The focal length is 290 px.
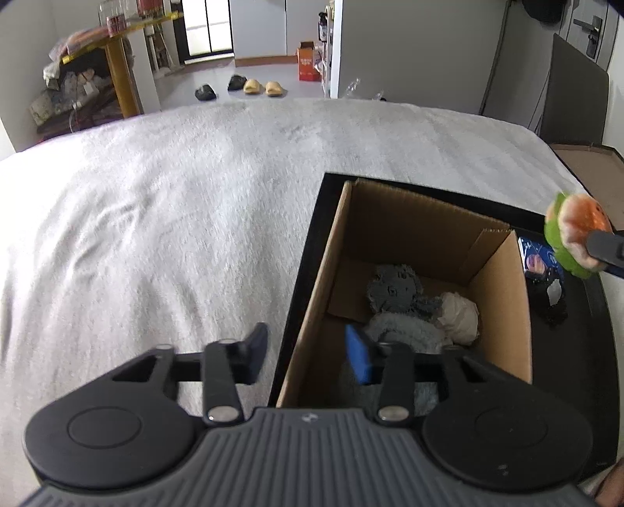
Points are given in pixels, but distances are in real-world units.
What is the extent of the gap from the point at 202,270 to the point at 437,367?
0.849 ft

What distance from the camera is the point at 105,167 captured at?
1.453ft

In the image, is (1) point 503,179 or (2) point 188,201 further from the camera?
(1) point 503,179

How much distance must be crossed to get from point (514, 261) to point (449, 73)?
1.56 m

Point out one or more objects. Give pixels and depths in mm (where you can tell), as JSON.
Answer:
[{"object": "black tray", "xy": [296, 296], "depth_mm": 245}, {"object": "plush burger", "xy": [573, 234]}, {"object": "grey plush toy", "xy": [394, 291], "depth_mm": 237}, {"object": "white cloth", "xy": [460, 316], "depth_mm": 209}, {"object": "cardboard box", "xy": [503, 312], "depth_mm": 185}, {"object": "white blanket", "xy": [156, 234], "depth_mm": 329}]

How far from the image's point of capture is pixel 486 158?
1.479 ft

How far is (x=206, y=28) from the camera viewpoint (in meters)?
2.11

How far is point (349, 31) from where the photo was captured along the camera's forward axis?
1068mm

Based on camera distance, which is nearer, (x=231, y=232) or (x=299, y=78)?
(x=231, y=232)

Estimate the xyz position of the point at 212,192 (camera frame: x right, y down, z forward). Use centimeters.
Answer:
(-13.2, -9.3, 37.9)

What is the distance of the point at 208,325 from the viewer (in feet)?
0.82

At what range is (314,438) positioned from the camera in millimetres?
52

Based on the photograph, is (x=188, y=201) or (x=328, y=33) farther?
(x=328, y=33)

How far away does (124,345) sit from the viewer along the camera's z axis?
9.28 inches

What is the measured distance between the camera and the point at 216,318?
25.4cm

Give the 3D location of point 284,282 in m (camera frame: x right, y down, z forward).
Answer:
(-0.024, 0.023, 0.284)

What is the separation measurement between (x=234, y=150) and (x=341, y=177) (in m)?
0.22

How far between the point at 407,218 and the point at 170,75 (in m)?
3.03
